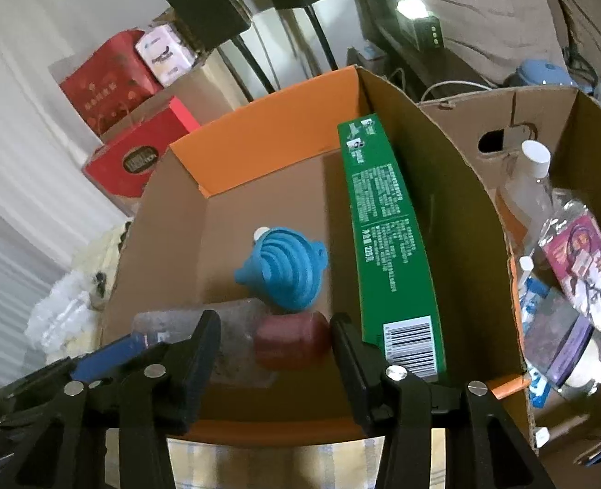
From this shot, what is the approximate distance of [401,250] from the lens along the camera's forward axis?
6.24 inches

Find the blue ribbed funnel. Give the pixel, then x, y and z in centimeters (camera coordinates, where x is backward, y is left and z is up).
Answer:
[285,269], at (-20.2, 1.0, -1.8)

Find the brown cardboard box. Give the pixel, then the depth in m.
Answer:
(170, 232), 0.272 m

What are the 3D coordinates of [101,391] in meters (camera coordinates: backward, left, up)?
(-0.064, 0.061, -0.047)

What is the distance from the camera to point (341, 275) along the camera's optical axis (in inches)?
9.08

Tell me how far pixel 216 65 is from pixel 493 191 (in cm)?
73.4

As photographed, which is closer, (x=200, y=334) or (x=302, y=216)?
(x=200, y=334)

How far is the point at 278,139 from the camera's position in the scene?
30.5 cm

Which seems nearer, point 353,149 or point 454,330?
point 454,330

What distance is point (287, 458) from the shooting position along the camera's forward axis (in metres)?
0.160

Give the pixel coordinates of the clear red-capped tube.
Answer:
(289,341)

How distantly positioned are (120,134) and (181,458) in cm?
73.4

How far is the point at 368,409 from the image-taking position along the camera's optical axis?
0.072 meters

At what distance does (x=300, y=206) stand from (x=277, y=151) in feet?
0.258

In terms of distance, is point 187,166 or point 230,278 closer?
point 230,278

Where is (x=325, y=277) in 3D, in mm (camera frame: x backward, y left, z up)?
(-235, -21, -27)

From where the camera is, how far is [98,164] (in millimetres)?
597

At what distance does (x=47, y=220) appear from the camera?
16.35 inches

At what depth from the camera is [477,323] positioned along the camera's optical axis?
0.482 feet

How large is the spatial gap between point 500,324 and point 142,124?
0.718 m
